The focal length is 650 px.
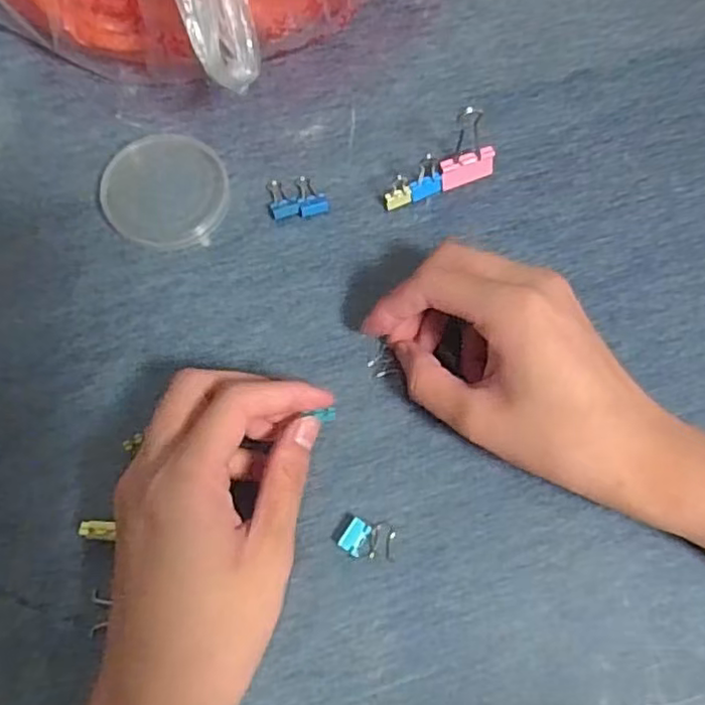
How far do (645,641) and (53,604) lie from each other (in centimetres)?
27.3

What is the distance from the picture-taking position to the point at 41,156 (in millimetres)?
386

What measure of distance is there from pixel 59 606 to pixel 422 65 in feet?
1.179

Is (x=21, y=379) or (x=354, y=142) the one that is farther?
(x=354, y=142)

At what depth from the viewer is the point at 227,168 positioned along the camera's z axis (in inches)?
14.87

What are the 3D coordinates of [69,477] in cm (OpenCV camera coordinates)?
(-13.6, 6.1, 32.7)

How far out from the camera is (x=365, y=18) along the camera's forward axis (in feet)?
1.367

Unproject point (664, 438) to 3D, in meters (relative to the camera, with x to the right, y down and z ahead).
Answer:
(0.132, 0.036, 0.267)

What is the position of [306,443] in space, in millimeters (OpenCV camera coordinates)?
(-20, 41, 299)

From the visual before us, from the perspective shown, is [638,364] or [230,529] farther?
[638,364]

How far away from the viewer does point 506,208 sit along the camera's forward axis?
37.1 centimetres

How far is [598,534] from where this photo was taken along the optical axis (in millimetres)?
311

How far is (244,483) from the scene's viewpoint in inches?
12.23

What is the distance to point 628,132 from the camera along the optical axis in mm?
388

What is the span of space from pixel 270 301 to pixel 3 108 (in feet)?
0.677

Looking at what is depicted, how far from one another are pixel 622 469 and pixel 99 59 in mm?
368

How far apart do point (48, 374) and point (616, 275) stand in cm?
30.8

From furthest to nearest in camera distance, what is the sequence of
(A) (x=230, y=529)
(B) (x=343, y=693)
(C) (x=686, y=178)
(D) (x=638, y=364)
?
(C) (x=686, y=178), (D) (x=638, y=364), (B) (x=343, y=693), (A) (x=230, y=529)

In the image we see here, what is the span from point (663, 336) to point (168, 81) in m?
0.326

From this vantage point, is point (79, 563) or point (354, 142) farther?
point (354, 142)

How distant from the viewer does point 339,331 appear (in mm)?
348

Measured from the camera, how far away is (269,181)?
376mm

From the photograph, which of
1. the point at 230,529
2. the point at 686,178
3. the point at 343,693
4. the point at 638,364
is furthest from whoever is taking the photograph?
the point at 686,178
